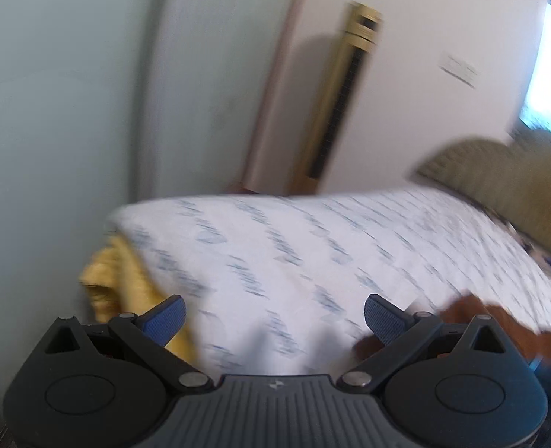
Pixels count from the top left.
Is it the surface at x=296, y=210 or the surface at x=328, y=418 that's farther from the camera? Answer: the surface at x=296, y=210
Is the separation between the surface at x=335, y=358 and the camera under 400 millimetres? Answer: yes
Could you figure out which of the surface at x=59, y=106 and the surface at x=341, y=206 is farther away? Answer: the surface at x=341, y=206
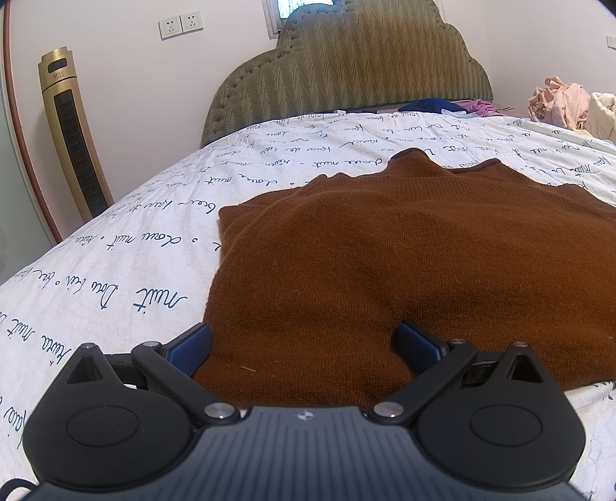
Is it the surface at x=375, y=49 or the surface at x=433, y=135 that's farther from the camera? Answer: the surface at x=375, y=49
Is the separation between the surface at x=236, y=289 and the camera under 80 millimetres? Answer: no
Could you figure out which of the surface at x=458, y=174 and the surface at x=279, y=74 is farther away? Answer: the surface at x=279, y=74
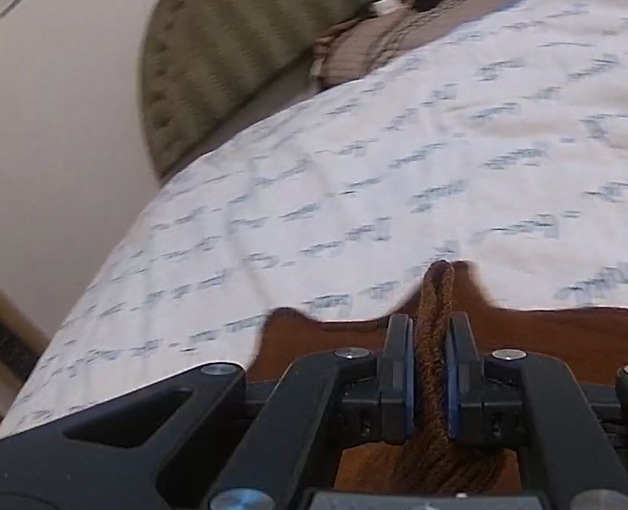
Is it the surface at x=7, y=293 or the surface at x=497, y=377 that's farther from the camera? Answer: the surface at x=7, y=293
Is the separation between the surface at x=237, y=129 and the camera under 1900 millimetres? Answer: yes
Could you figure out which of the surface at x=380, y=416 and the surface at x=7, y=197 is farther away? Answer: the surface at x=7, y=197
